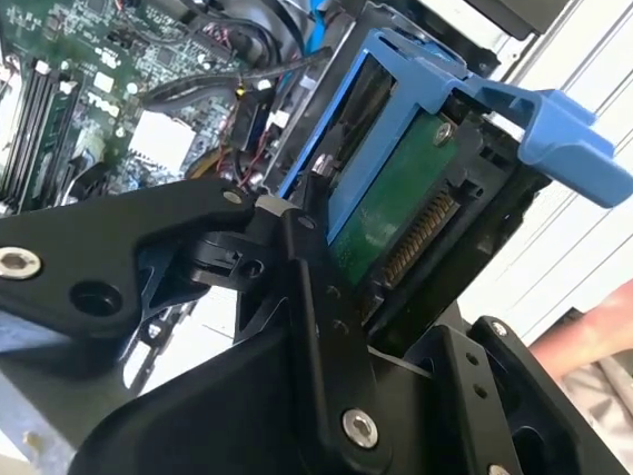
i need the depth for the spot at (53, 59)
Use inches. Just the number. 14.0
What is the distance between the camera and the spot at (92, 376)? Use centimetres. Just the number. 6.8
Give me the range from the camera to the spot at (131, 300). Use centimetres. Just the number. 7.1
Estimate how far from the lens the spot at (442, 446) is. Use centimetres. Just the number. 7.8
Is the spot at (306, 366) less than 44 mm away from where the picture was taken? nope
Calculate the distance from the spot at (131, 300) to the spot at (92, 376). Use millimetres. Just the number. 13
